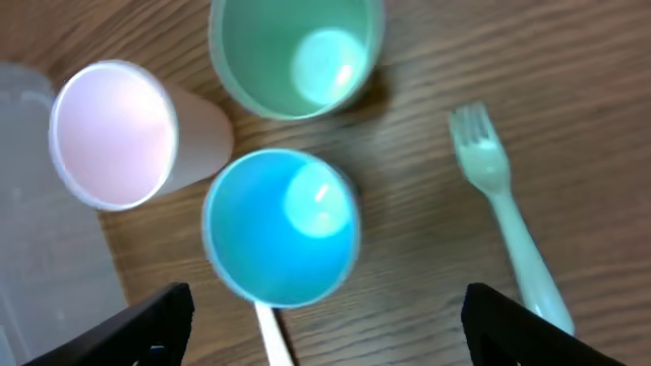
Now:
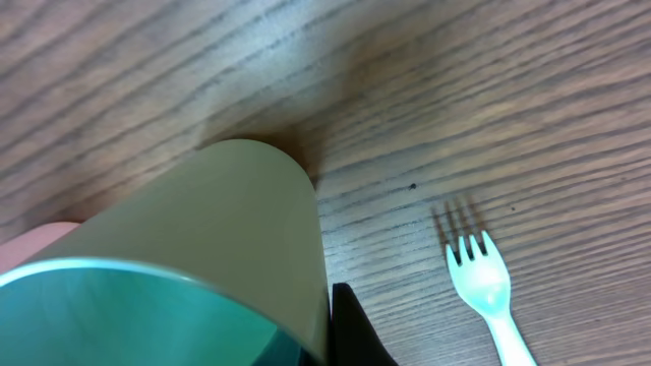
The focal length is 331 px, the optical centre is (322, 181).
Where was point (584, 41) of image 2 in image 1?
out of view
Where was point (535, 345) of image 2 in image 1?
[544, 247]
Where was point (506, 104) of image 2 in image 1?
[492, 24]
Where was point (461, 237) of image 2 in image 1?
[468, 126]
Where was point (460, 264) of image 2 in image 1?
[465, 145]
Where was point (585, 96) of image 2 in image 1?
[546, 19]
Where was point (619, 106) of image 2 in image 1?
[572, 25]
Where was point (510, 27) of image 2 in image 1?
out of view
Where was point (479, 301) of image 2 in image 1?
[484, 179]
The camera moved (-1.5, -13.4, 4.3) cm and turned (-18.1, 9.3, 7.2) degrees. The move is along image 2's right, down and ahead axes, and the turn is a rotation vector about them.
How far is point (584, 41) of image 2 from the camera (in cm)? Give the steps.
Match in image 1: out of view, so can't triangulate
Estimated depth ≈ 11.7 cm
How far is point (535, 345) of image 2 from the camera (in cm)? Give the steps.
Match in image 1: (544, 247)
Lens distortion: small
With the camera's turn undone = (544, 247) rotated by (18.1, -9.3, -7.2) degrees = (473, 118)
Disparity in y = 118 - 345 = -227 px
Pixels from centre = 118 - 181 = -63 px
Depth = (focal length × move down - pixels from centre × move ahead) / disparity = (331 × (-13.4) - (-63) × 4.3) / (-227) = (-4435.4 - (-270.9)) / (-227) = -4164.5 / (-227) = 18.3 cm
